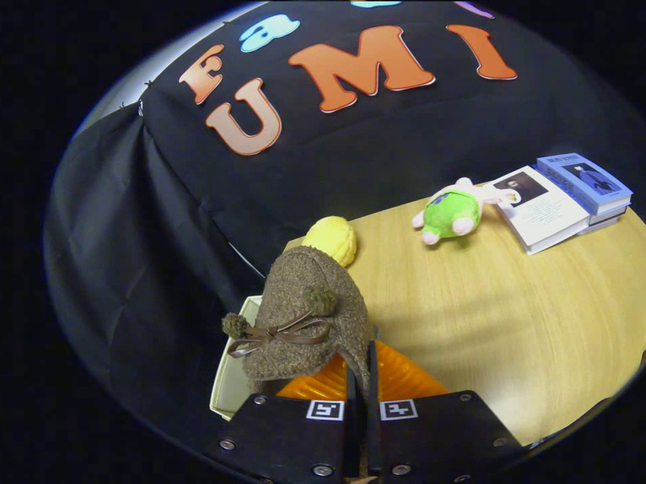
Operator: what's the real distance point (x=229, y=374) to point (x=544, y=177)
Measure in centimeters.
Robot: 80.6
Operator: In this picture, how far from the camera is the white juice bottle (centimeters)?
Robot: not in view
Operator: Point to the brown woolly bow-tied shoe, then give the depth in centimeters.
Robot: (x=306, y=323), 12.1 centimeters
